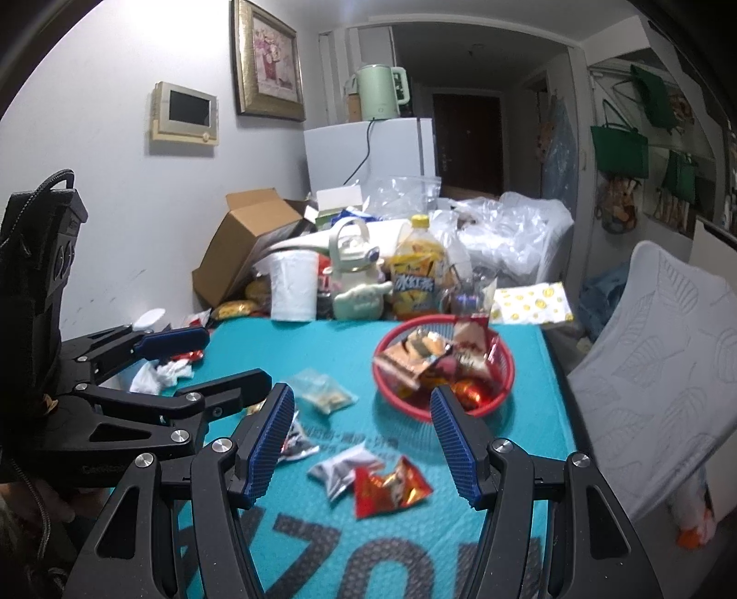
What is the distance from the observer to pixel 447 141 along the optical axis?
10.365ft

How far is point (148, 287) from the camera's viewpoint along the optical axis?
1.537 ft

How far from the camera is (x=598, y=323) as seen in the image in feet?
3.99

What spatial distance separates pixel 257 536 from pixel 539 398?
383mm

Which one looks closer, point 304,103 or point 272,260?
point 272,260

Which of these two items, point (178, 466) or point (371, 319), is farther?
point (371, 319)

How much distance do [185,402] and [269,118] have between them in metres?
1.10

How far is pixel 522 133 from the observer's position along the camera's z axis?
242.5cm

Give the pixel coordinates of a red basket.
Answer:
[390,392]

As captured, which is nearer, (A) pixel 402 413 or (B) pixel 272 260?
(A) pixel 402 413

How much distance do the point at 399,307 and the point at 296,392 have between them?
0.24m

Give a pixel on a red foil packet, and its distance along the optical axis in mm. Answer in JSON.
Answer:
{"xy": [392, 486], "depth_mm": 236}

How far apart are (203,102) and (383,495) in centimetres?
87.5

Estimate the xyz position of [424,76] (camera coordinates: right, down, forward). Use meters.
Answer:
(0.750, -2.896, 2.478)

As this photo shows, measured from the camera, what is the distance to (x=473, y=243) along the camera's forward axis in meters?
0.70

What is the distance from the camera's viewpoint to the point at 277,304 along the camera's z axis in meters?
0.51

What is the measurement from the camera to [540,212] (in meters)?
0.61

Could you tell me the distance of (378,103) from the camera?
0.86 meters

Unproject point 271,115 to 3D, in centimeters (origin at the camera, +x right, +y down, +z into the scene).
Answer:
(-32.8, -71.9, 80.0)

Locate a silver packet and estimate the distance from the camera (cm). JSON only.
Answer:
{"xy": [339, 470], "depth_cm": 25.3}
